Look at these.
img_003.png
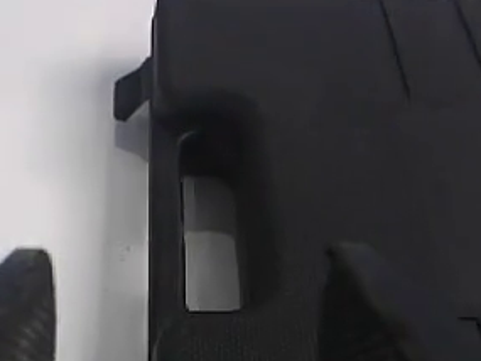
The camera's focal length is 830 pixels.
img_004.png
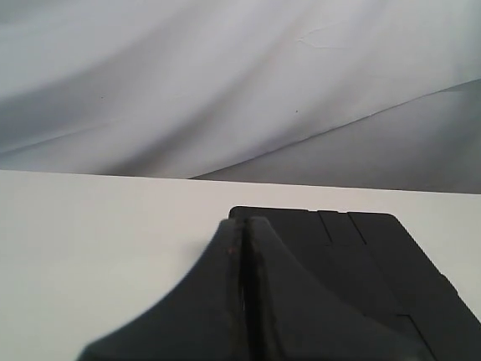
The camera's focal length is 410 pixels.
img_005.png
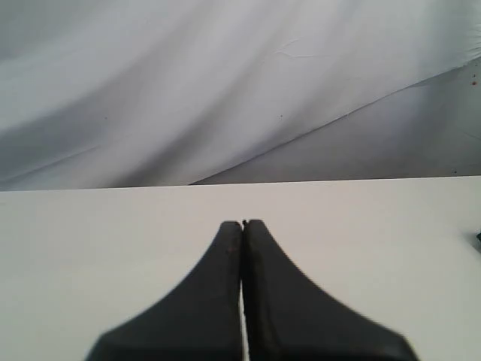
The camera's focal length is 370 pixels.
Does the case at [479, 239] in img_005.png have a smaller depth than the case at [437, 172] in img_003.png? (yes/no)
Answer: no
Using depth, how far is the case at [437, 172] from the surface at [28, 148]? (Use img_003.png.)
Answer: 7.5 inches
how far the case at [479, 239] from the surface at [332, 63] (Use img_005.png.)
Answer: 20.3 inches
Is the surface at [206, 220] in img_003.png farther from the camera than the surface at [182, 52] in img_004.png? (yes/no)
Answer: no
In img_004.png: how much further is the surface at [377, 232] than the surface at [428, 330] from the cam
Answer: 5.3 inches
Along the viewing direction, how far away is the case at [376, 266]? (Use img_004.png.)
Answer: 16.6 inches
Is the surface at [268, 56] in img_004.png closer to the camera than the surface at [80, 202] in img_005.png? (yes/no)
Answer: no
